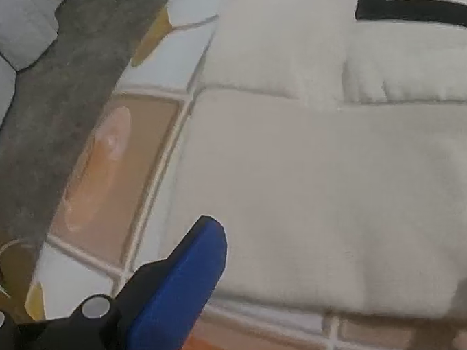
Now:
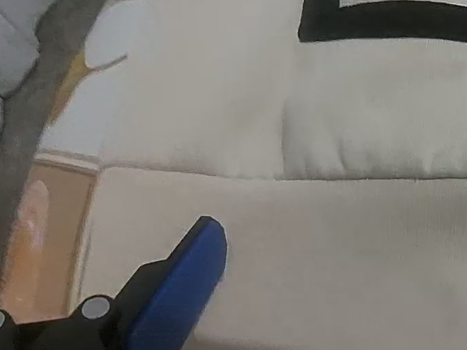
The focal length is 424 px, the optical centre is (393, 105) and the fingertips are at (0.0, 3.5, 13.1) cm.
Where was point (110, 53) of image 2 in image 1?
[197, 16]
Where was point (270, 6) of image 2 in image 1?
out of view
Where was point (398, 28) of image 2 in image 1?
[425, 16]
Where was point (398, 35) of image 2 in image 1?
[425, 20]
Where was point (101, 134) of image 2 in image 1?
[188, 72]
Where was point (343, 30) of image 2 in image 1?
[387, 14]
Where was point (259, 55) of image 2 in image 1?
[323, 25]
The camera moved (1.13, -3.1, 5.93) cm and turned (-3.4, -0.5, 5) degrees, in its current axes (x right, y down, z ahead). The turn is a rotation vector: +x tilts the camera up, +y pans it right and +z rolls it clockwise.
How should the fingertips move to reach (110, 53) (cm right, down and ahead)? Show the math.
Same point in image 1: (197, 16)
Lens distortion: too large to triangulate
Depth by eye ≈ 15.8 cm
Right of the camera ≈ -12.7 cm
Down from the camera ≈ -2.3 cm
From the fingertips = (right, down, depth) − fingertips = (-12.7, -2.3, 15.8) − (0.0, 3.5, 13.1) = (-12.7, -5.8, 2.7) cm
Between the fingers? no
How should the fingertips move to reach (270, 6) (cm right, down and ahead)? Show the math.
Same point in image 1: out of view, so can't triangulate
Depth by eye ≈ 15.1 cm
Right of the camera ≈ -4.6 cm
Down from the camera ≈ -3.7 cm
From the fingertips = (right, down, depth) − fingertips = (-4.6, -3.7, 15.1) − (0.0, 3.5, 13.1) = (-4.6, -7.2, 2.0) cm
Between the fingers? no
